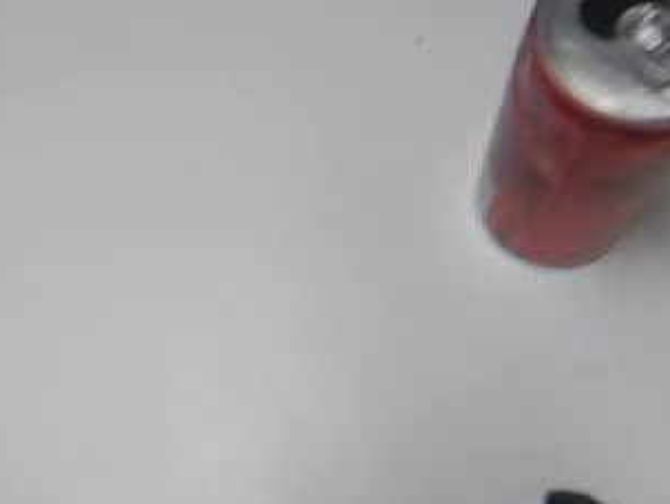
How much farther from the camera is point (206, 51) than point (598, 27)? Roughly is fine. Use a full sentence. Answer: In this image, point (206, 51) is behind point (598, 27) by roughly 15 centimetres.
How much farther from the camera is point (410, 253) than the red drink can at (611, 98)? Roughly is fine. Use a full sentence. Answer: In this image, point (410, 253) is behind the red drink can at (611, 98) by roughly 13 centimetres.
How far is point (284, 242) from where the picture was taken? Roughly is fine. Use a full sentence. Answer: Measured from the camera, point (284, 242) is 41 centimetres away.
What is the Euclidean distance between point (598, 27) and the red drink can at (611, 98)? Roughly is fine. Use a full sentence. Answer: The 3D distance between point (598, 27) and the red drink can at (611, 98) comes to 2 centimetres.
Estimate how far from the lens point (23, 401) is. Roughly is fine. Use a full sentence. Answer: The estimated depth of point (23, 401) from the camera is 40 centimetres.
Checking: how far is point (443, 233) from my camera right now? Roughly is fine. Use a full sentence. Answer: The z-distance from the camera to point (443, 233) is 41 centimetres.
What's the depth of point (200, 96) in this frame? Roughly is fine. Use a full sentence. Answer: In this image, the depth of point (200, 96) is roughly 43 centimetres.
